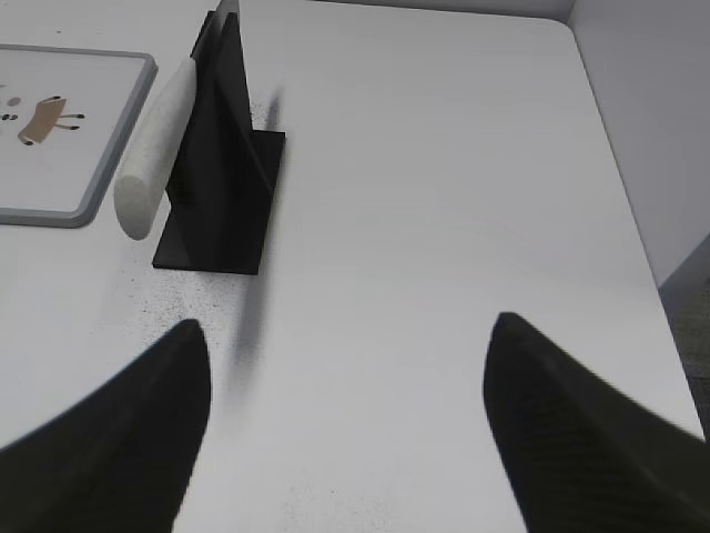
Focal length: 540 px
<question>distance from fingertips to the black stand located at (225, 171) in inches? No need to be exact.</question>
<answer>approx. 12 inches</answer>
